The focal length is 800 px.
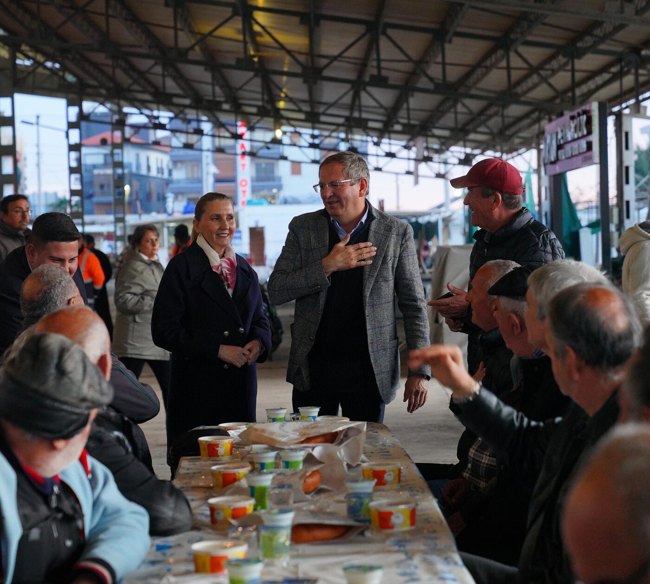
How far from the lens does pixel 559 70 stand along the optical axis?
1193cm

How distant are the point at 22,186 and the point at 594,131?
53.1 ft

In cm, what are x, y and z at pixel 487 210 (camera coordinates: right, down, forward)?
(70, -35, 347)

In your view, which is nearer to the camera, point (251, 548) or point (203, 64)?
point (251, 548)

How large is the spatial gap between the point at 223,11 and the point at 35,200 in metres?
21.9

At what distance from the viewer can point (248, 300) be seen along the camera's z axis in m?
3.64

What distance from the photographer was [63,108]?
1945 cm

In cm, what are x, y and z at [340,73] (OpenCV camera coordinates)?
(28, -391, 1433)

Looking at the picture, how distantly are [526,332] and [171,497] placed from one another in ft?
3.82

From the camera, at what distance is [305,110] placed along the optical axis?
18.8m

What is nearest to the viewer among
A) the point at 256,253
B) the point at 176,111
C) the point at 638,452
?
the point at 638,452

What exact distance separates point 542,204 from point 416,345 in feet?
47.1

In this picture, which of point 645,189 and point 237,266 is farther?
point 645,189

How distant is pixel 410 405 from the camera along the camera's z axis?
3.26 m

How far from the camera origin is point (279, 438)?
7.97 feet

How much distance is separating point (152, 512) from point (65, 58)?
49.0 feet

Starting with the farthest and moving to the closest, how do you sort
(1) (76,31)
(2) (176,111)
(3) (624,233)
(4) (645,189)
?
(2) (176,111) → (4) (645,189) → (1) (76,31) → (3) (624,233)

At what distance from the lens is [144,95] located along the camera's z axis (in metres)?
21.2

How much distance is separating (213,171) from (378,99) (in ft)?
58.6

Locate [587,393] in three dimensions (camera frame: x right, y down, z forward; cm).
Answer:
(56, 22, 172)

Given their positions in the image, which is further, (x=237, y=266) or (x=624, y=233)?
(x=624, y=233)

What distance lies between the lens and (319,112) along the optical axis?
18594mm

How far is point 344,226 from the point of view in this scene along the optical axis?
3416mm
